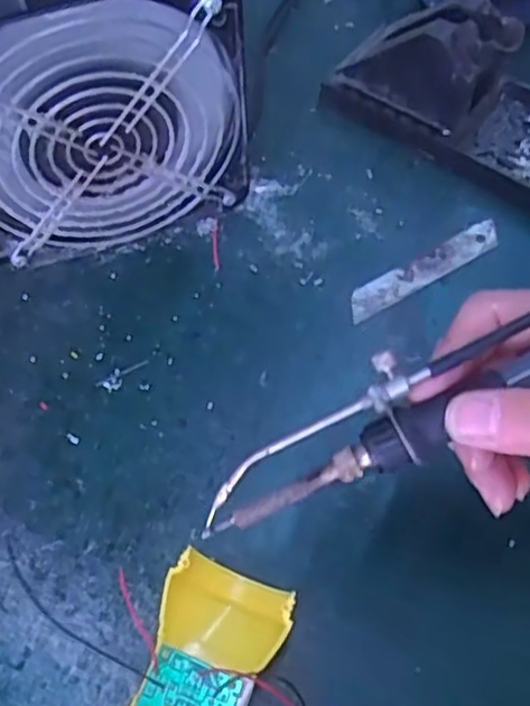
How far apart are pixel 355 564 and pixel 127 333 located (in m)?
0.164

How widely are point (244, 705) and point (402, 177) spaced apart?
301 millimetres

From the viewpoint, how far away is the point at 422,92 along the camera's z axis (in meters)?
0.421

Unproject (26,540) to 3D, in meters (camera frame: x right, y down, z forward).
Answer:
(-0.110, 0.086, 0.326)

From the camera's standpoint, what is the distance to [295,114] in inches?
17.90

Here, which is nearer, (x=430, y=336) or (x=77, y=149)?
(x=77, y=149)

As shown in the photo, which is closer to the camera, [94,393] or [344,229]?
[94,393]

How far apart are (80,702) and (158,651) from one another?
1.84 inches

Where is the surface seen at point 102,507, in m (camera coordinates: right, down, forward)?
(-0.076, 0.072, 0.334)

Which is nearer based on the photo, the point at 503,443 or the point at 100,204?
the point at 503,443

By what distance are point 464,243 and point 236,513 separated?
0.725 feet

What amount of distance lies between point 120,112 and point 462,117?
0.679 ft

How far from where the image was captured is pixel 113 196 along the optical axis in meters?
0.370

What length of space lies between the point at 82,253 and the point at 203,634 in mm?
214

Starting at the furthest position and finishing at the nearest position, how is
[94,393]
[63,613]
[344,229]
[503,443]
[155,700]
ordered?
[344,229], [94,393], [63,613], [155,700], [503,443]

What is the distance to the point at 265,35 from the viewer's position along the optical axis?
0.485m

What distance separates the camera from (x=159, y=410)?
0.359m

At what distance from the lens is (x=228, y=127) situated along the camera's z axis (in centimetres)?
36.1

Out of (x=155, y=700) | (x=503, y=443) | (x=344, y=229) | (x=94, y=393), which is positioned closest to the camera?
(x=503, y=443)

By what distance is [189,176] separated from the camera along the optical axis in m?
0.376

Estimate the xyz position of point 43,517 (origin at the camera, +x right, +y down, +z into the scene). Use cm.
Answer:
(-10.4, 7.7, 33.1)

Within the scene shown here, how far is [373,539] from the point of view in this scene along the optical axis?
1.078ft

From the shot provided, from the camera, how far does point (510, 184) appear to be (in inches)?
16.54
